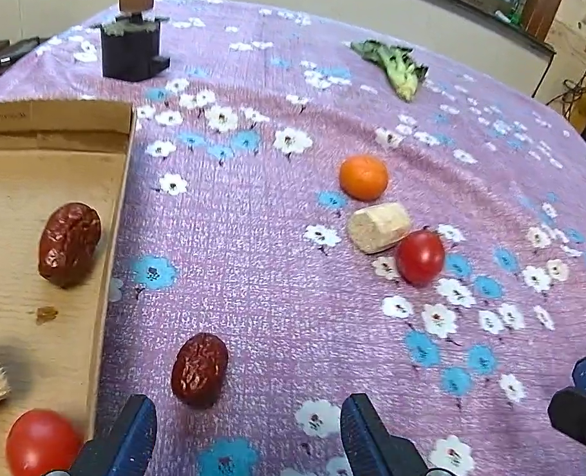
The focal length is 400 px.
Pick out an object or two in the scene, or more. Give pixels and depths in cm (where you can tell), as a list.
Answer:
- pale chunk (378, 228): 22.3 cm
- loose red date (199, 371): 14.4 cm
- leafy green vegetable (392, 64): 48.0 cm
- tomato (420, 257): 21.7 cm
- cardboard tray (107, 236)
- wooden-knobbed lid (136, 0): 29.9 cm

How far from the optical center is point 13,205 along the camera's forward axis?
0.628 ft

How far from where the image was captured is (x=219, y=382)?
14.9cm

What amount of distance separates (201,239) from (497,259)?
0.21 m

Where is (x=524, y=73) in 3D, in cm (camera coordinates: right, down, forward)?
(89.2, -65.9, 124.3)

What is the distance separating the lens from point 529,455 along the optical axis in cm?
16.4

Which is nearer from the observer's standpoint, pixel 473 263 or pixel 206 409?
pixel 206 409

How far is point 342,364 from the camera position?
179mm

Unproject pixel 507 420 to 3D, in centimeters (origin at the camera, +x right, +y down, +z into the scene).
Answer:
(12.0, 9.2, 17.6)

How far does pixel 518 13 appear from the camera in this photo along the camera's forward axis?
3.697 ft

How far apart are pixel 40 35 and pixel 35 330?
5.042 feet

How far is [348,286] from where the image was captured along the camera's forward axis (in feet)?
0.70

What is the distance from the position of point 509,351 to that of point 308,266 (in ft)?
0.44

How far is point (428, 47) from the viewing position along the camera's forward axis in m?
1.23

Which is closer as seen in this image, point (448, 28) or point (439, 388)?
point (439, 388)

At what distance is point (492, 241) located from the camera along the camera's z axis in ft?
0.94

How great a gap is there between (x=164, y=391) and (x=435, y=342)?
0.468 ft

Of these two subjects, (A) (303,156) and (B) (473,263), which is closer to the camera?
(B) (473,263)
